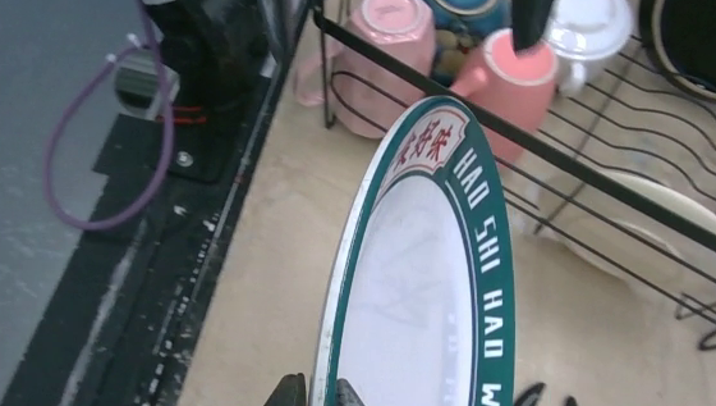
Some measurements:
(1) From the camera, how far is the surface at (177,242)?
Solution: 48 cm
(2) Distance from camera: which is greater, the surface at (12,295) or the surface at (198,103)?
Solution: the surface at (198,103)
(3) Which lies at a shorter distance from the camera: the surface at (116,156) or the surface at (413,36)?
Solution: the surface at (413,36)
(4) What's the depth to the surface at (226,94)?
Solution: 53 cm
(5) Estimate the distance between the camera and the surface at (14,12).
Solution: 58 cm
